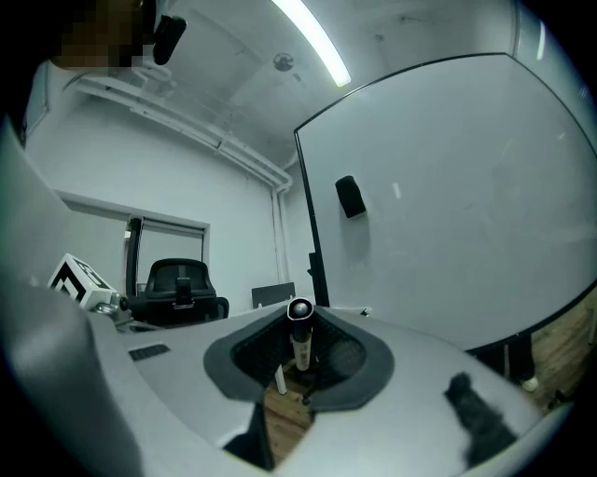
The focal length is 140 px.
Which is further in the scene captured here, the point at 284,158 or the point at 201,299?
the point at 284,158

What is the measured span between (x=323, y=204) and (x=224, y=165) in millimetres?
2179

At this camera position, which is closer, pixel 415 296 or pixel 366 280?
pixel 415 296

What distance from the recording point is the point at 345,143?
39.3 cm

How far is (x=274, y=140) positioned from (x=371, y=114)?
2.73 m

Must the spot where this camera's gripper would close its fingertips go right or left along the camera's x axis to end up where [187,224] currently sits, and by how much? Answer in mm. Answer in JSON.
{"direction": "left", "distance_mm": 1307}

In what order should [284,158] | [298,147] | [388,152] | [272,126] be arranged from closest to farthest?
[388,152] < [298,147] < [272,126] < [284,158]

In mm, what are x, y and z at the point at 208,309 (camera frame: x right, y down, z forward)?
(-483, 377, 616)

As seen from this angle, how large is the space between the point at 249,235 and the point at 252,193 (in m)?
0.77

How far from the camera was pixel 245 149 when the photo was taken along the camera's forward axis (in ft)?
5.75

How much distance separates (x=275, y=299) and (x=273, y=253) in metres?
0.75

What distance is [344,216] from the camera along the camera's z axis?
0.38m

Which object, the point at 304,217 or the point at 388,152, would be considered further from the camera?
the point at 304,217

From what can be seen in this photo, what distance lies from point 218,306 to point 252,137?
9.176ft

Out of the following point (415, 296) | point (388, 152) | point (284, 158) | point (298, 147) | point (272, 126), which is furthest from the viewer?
point (284, 158)

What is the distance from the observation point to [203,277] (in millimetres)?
657

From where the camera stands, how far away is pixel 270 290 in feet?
6.05

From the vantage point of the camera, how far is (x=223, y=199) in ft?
5.78

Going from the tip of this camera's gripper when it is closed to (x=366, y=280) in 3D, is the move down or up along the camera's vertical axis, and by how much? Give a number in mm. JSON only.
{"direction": "down", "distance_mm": 52}

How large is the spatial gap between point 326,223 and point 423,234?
0.25 m

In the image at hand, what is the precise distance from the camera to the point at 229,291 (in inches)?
58.92

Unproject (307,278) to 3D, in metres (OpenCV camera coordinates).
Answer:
(0.113, 0.660, 2.266)

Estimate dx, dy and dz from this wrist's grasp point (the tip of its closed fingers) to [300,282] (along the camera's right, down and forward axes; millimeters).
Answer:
(12, 702, 2208)

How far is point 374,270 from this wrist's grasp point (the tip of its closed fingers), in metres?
0.28

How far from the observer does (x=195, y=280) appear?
59.7cm

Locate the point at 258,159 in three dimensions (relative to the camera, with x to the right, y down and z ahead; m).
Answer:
(-0.654, -1.233, 2.000)

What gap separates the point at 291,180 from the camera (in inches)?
101.12
